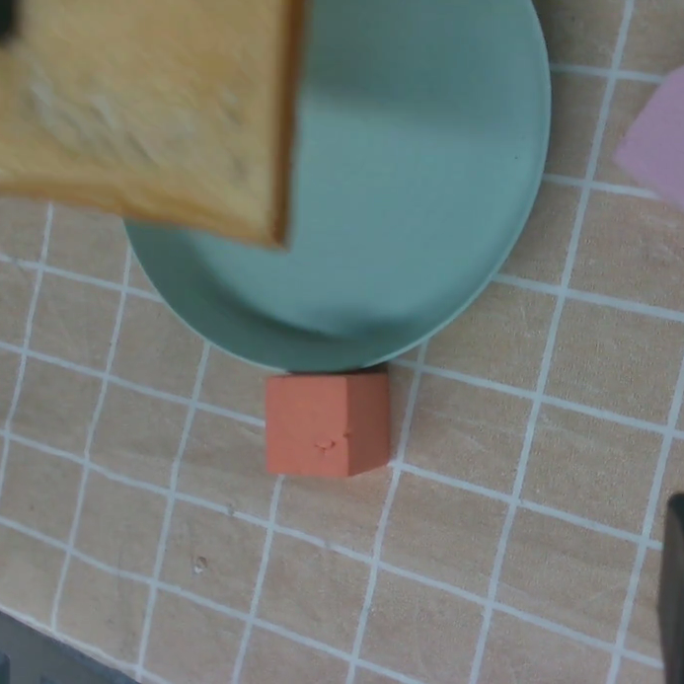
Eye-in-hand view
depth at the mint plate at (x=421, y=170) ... 13 inches
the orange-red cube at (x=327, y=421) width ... 2 inches
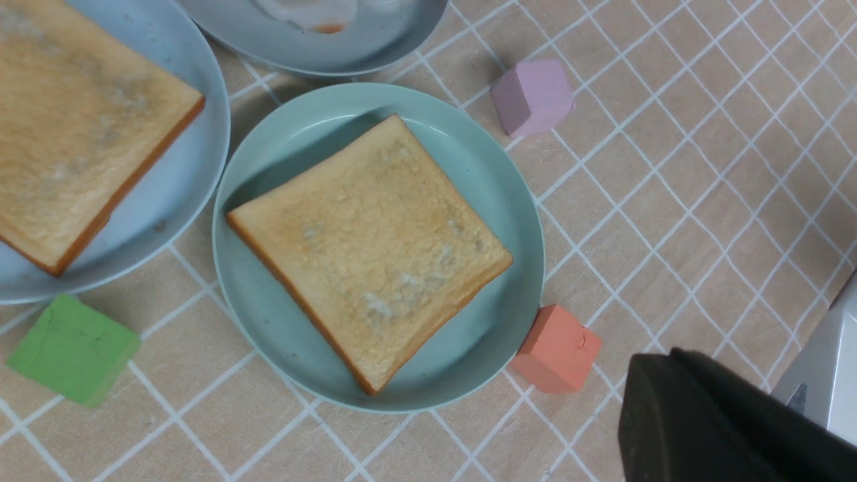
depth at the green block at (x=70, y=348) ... 10 inches
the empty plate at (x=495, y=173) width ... 7 inches
